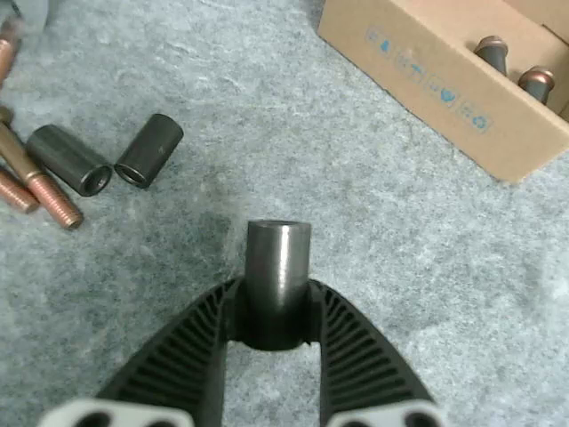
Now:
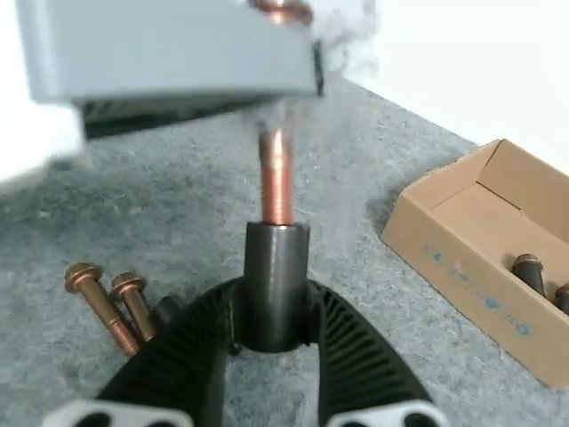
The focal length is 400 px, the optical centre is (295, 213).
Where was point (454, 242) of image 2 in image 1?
[406, 21]
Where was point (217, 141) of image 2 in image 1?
out of view
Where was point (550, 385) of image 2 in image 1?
[503, 180]
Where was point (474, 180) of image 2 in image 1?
out of view
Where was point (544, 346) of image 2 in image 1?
[502, 138]
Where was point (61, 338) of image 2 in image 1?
out of view
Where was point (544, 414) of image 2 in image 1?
[495, 209]
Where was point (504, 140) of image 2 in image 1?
out of view
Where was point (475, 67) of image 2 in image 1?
out of view
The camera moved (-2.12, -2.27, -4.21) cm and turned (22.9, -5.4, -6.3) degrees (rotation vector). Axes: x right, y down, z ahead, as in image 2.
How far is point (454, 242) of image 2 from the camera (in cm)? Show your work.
Same point in image 1: (406, 21)
Lens distortion: small
Without the rotation = (406, 21) rotated by (-22.9, 5.4, 6.3) degrees = (446, 205)
Parallax in y = 205 - 242 = -37 px
Pixels from centre = 205 - 213 = -8 px
Depth = (focal length * move down - pixels from centre * move ahead) / parallax = (400 * (-2.27) - (-8) * (-4.21)) / (-37) = (-908 - 33.68) / (-37) = -941.68 / (-37) = 25.5 cm
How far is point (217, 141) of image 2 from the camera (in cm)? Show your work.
Same point in image 1: out of view, so can't triangulate
Depth ≈ 37.3 cm
